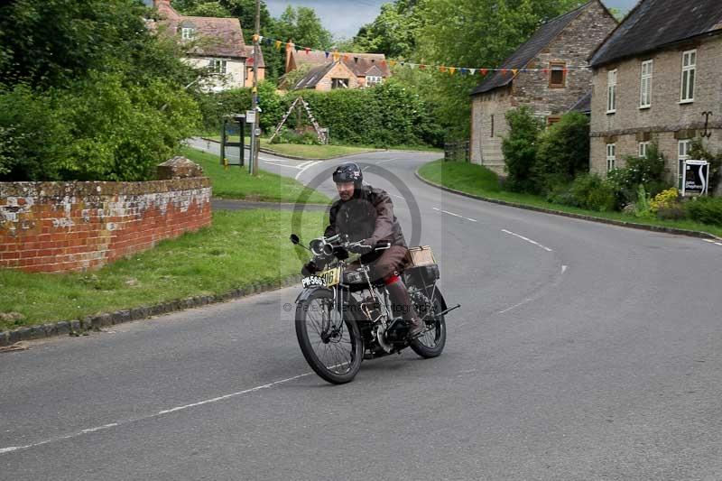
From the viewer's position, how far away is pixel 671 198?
29906 millimetres

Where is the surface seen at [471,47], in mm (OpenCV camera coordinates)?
(7347, -12835, 57781)

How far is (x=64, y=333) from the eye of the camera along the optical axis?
10.4m

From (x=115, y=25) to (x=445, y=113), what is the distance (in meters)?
42.9

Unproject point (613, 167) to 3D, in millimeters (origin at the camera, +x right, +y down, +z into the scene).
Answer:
(10897, -3158, 37562)

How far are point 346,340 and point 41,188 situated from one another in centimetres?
657

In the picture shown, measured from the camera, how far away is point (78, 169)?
48.7ft

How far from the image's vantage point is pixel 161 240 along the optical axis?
15820 millimetres

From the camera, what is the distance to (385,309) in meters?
8.24

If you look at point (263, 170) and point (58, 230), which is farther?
point (263, 170)

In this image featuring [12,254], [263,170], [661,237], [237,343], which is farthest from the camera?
[263,170]

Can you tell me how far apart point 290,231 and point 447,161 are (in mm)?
39942

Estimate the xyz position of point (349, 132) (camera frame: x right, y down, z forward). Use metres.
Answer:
(-0.94, -9.05, 72.62)

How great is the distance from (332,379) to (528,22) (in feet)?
176

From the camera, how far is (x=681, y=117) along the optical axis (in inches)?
1243

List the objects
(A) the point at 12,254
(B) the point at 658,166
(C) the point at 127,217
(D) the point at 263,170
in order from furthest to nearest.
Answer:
(D) the point at 263,170 > (B) the point at 658,166 > (C) the point at 127,217 > (A) the point at 12,254

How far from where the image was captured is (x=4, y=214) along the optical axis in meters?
12.0

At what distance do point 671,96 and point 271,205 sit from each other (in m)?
15.6

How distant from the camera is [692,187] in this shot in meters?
29.1

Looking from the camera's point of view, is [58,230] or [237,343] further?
[58,230]

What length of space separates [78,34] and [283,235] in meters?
6.26

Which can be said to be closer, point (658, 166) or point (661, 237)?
point (661, 237)

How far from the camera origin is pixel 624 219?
1148 inches
